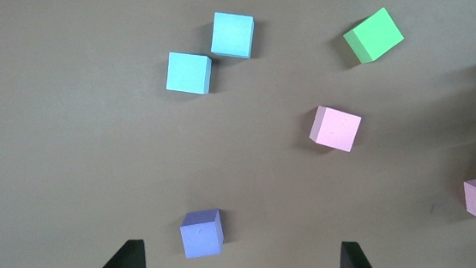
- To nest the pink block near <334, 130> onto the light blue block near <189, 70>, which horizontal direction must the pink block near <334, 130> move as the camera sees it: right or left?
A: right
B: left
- B
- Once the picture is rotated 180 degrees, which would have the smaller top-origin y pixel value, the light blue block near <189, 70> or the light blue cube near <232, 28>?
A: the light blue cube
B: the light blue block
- B
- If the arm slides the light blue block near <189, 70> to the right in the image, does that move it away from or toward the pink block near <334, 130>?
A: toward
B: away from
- A
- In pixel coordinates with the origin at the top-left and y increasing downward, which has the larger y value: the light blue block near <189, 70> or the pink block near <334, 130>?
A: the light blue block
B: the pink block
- B
